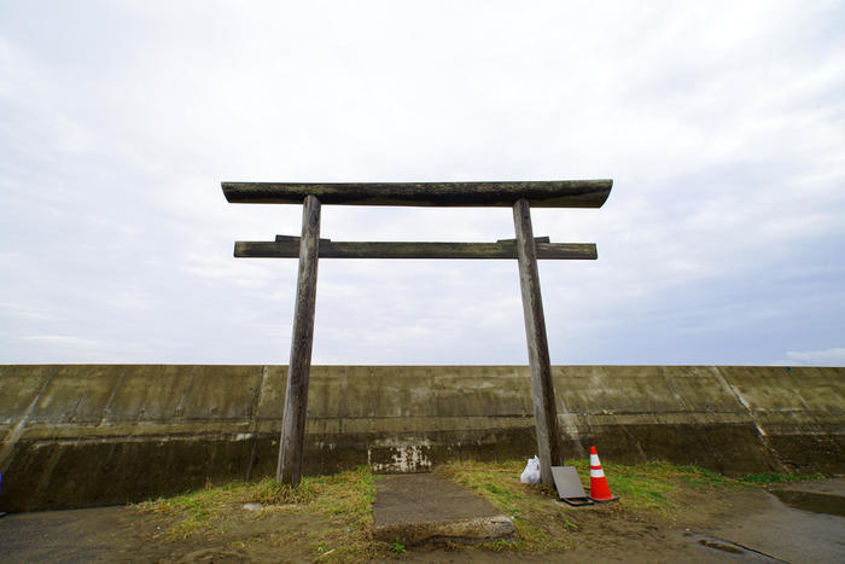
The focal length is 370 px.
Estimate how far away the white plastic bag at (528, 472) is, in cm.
475.8
